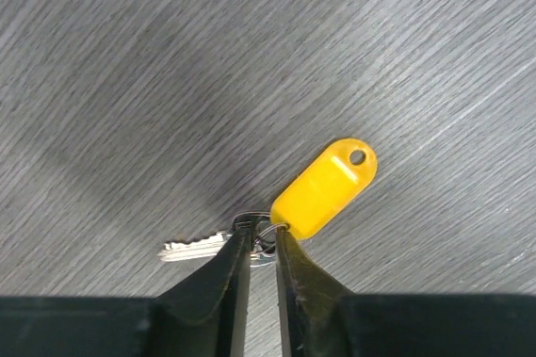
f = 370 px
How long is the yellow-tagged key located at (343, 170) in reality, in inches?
1.7 inches
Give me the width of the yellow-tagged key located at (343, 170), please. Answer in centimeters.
2.1 centimeters
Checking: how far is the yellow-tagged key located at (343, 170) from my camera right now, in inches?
5.5 inches
